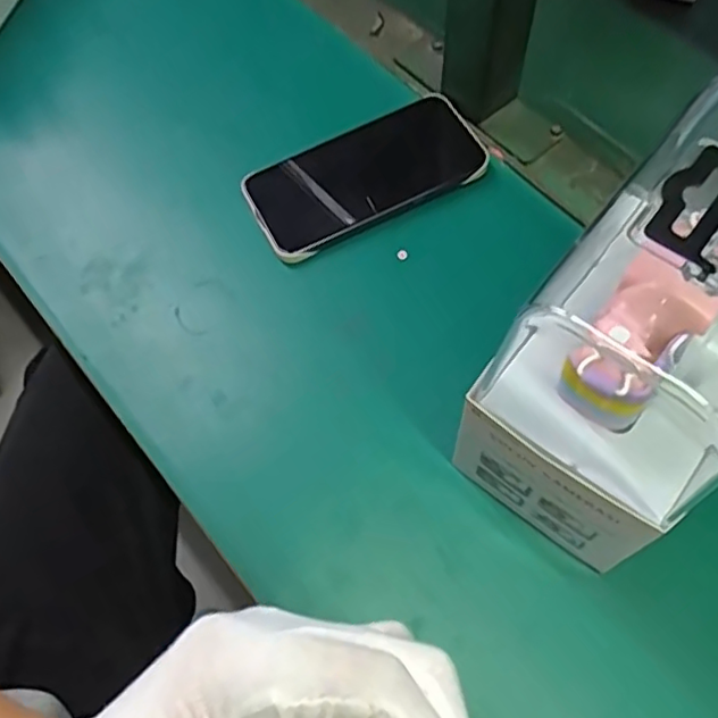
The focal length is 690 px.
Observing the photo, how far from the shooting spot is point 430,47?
514 mm

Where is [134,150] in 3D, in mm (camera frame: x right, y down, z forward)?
(-163, -151, 500)

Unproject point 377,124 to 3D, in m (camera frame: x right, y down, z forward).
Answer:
(0.013, -0.164, 0.481)

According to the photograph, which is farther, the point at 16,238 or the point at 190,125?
the point at 190,125

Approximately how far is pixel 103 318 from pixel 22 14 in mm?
298

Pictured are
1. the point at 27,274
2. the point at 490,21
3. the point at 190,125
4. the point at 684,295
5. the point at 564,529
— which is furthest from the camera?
the point at 190,125

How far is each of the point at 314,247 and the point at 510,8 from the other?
0.604ft

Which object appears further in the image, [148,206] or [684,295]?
[148,206]

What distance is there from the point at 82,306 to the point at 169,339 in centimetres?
6.5

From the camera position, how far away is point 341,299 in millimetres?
454

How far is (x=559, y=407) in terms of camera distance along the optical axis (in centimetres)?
30.1

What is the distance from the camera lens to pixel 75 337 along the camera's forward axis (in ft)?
1.41

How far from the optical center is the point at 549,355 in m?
0.31

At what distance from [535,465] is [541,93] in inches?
17.73

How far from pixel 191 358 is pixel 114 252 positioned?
9.8 cm

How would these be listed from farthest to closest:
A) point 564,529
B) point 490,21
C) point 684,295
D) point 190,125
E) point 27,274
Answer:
point 190,125 > point 27,274 > point 490,21 > point 564,529 > point 684,295

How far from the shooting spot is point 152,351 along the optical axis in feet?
1.40

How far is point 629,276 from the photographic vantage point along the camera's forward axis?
0.28 meters

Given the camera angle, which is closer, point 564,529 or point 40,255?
point 564,529

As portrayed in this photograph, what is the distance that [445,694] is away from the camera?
0.17 meters

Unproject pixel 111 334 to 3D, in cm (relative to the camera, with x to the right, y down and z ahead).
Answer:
(-15.5, -1.5, 43.4)

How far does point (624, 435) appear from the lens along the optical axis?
0.29 meters

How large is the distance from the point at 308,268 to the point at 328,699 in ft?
1.07
